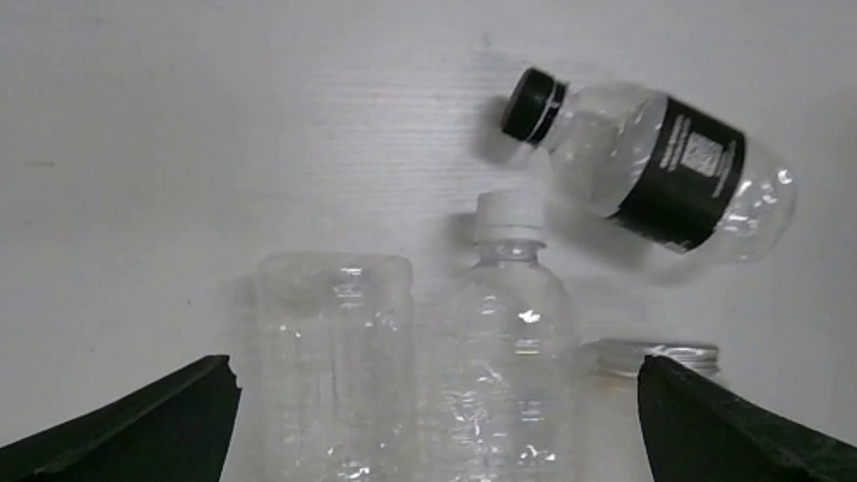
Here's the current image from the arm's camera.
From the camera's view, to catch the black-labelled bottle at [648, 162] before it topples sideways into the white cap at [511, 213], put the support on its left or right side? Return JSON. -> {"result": "left"}
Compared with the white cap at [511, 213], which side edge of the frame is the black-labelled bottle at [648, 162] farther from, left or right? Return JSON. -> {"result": "left"}
